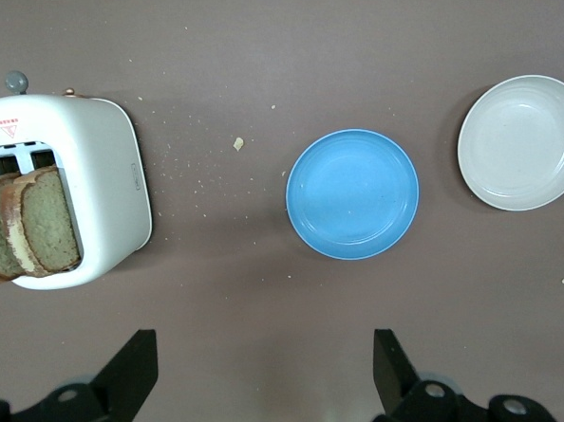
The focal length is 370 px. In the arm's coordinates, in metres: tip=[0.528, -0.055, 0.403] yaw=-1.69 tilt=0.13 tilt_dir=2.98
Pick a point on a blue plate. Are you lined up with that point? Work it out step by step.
Blue plate: pixel (353, 190)
Going straight down, the gripper lands at: (284, 180)
Gap right in the image ~ 0.106 m
Gap up in the image ~ -0.017 m
Image right, in the arm's axes = (cos(yaw), sin(yaw)) = (cos(-1.69), sin(-1.69)) = (-0.119, -0.993)
Image up, in the arm's axes = (-sin(yaw), cos(yaw)) = (0.993, -0.119)
Move = gap right * image right + gap up * image up = 0.106 * (-0.119, -0.993) + (-0.017) * (0.993, -0.119) = (-0.029, -0.103) m
Goal = tip + move = (0.528, -0.055) + (-0.029, -0.103) = (0.499, -0.158) m
Length of the move = sqrt((-0.029)**2 + (-0.103)**2) = 0.107 m
Lined up (within 0.02 m)? 0.107 >= 0.02, so no
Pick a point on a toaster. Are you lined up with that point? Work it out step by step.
Toaster: pixel (83, 135)
Going straight down, the gripper lands at: (284, 180)
Gap right in the image ~ -0.220 m
Gap up in the image ~ 0.081 m
Image right, in the arm's axes = (cos(yaw), sin(yaw)) = (cos(-1.69), sin(-1.69)) = (-0.119, -0.993)
Image up, in the arm's axes = (-sin(yaw), cos(yaw)) = (0.993, -0.119)
Move = gap right * image right + gap up * image up = -0.220 * (-0.119, -0.993) + 0.081 * (0.993, -0.119) = (0.107, 0.209) m
Goal = tip + move = (0.528, -0.055) + (0.107, 0.209) = (0.635, 0.154) m
Length of the move = sqrt(0.107**2 + 0.209**2) = 0.235 m
Lined up (within 0.02 m)? 0.235 >= 0.02, so no
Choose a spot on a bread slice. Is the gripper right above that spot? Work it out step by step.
Bread slice: pixel (36, 218)
Going straight down, the gripper lands at: (284, 180)
Gap right in the image ~ -0.241 m
Gap up in the image ~ 0.003 m
Image right, in the arm's axes = (cos(yaw), sin(yaw)) = (cos(-1.69), sin(-1.69)) = (-0.119, -0.993)
Image up, in the arm's axes = (-sin(yaw), cos(yaw)) = (0.993, -0.119)
Move = gap right * image right + gap up * image up = -0.241 * (-0.119, -0.993) + 0.003 * (0.993, -0.119) = (0.032, 0.239) m
Goal = tip + move = (0.528, -0.055) + (0.032, 0.239) = (0.560, 0.184) m
Length of the move = sqrt(0.032**2 + 0.239**2) = 0.241 m
Lined up (within 0.02 m)? 0.241 >= 0.02, so no
